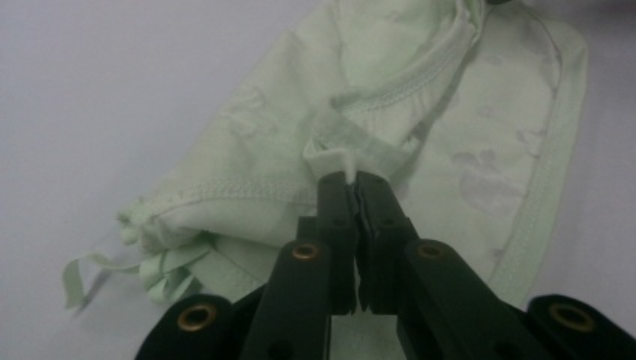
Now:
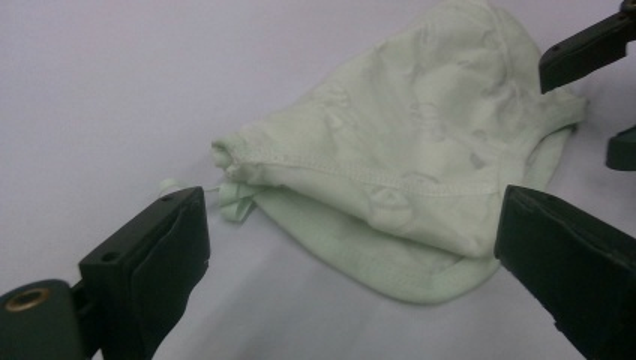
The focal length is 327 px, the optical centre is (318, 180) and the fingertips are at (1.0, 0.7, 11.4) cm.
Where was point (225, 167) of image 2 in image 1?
[137, 241]
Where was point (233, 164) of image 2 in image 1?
[138, 233]
